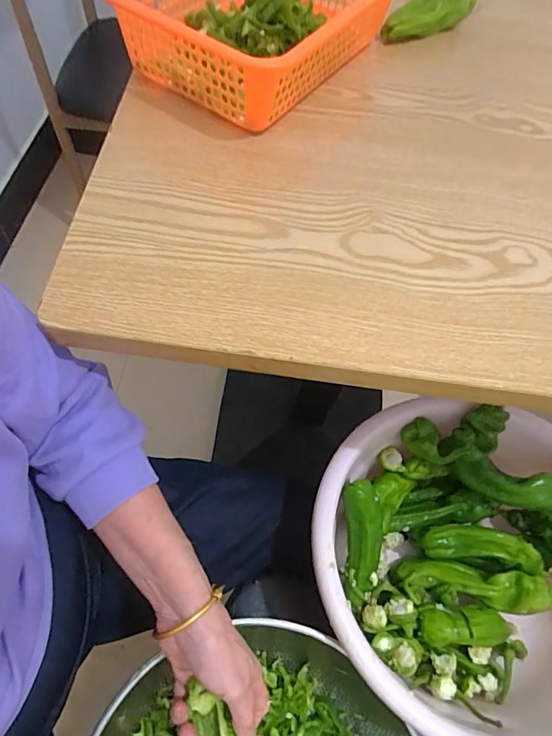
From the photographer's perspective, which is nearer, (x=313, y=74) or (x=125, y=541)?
(x=125, y=541)

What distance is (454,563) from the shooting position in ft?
1.634

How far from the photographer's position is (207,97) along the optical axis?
427mm

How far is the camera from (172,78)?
43.5 centimetres

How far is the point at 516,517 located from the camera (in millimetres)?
530

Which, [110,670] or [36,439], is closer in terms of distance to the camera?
[36,439]

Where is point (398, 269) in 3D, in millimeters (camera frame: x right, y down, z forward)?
(95, -75, 371)

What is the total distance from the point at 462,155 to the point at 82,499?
0.442 m

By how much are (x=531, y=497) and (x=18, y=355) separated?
1.599 feet

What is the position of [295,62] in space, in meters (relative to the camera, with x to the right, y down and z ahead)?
(0.013, -0.239, 0.381)

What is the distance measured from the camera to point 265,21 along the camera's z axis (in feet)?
1.413

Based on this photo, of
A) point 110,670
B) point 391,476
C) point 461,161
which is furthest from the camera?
point 110,670

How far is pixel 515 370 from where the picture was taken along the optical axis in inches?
12.91

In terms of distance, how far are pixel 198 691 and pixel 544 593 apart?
365 mm

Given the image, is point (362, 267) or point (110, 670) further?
point (110, 670)

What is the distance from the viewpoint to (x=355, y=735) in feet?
1.408

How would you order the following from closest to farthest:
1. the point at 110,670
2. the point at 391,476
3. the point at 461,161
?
the point at 461,161, the point at 391,476, the point at 110,670

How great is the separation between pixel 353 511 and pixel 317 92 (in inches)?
16.48

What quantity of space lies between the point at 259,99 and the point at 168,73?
10.4 centimetres

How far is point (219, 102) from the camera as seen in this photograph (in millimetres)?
423

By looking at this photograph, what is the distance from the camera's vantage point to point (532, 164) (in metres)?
0.453

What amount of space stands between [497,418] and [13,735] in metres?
0.515

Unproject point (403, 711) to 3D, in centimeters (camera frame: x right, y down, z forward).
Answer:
(10.6, 28.9, 35.6)
